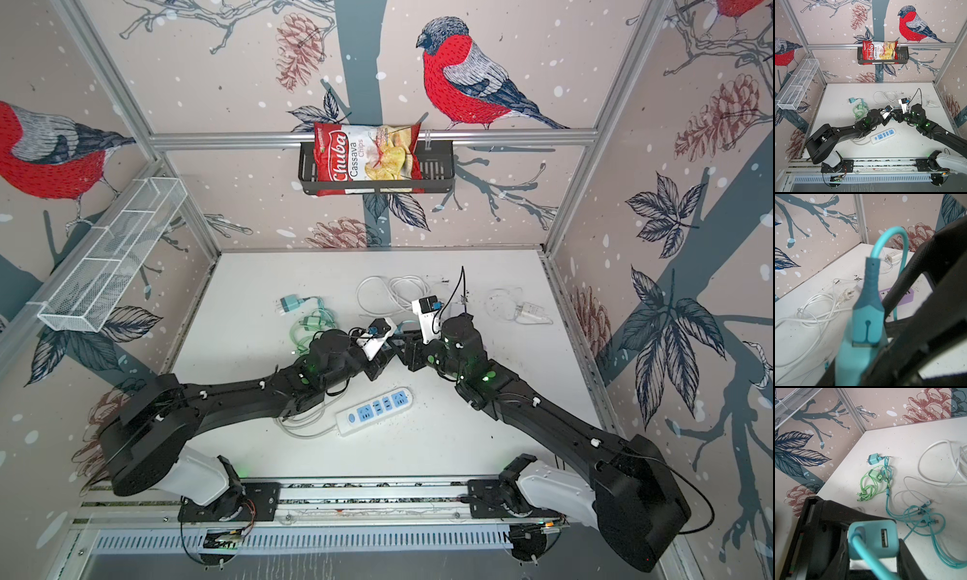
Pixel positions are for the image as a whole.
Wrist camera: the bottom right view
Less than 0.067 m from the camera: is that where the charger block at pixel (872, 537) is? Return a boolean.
false
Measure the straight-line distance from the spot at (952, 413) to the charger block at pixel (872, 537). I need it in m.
0.556 m
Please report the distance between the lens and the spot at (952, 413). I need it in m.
0.418 m
